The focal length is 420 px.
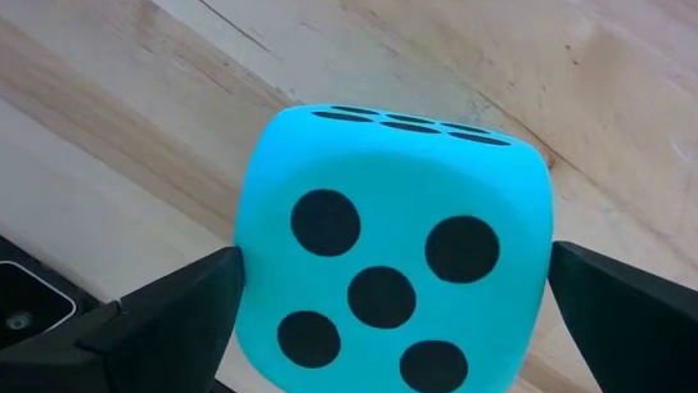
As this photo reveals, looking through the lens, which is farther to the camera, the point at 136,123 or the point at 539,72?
the point at 136,123

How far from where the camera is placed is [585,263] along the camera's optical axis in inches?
3.57

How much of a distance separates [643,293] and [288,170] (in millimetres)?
79

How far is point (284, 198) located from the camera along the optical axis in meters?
0.105

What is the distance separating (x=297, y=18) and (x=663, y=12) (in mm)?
136

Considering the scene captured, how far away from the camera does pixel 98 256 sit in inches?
8.34

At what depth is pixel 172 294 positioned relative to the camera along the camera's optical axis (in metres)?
0.079

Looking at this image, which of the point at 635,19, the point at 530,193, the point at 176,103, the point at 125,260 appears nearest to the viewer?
the point at 530,193

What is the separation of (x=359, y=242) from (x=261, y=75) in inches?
4.00

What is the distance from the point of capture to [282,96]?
177 millimetres

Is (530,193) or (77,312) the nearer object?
(530,193)

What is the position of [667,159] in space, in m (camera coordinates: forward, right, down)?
(0.159, 0.125, -0.014)

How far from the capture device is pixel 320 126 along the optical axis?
104 millimetres

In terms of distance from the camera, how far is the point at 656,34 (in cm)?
14.9

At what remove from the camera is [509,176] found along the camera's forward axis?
0.327ft

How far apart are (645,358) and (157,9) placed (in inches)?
7.85

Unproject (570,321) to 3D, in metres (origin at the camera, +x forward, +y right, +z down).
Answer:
(0.097, 0.052, 0.030)
